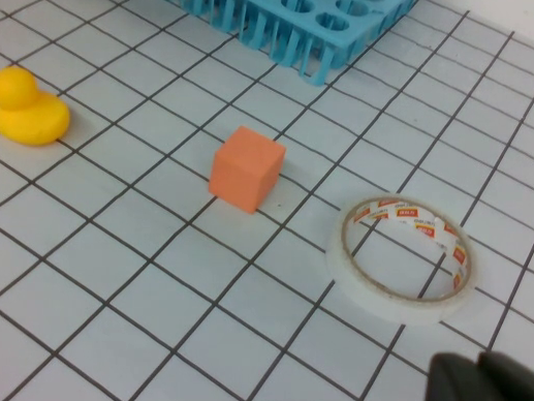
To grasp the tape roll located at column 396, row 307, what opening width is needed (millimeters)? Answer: 92 millimeters
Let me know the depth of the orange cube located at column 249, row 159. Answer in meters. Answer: 0.400 meters
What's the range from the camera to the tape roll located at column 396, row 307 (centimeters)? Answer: 37.8 centimeters
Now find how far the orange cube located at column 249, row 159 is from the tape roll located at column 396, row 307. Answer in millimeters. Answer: 129 millimeters
